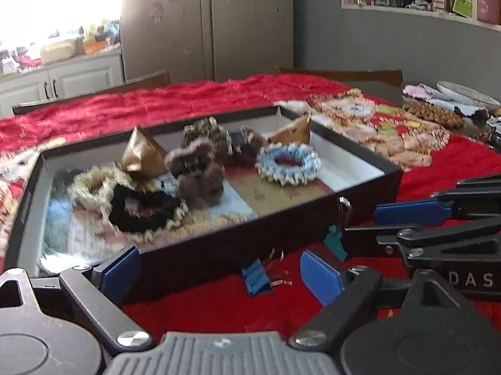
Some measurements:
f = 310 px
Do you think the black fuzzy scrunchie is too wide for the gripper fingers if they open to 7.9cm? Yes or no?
No.

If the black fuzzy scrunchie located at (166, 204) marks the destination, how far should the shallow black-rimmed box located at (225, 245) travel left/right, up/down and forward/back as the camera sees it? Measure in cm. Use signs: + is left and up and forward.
[+4.6, +2.0, +5.3]

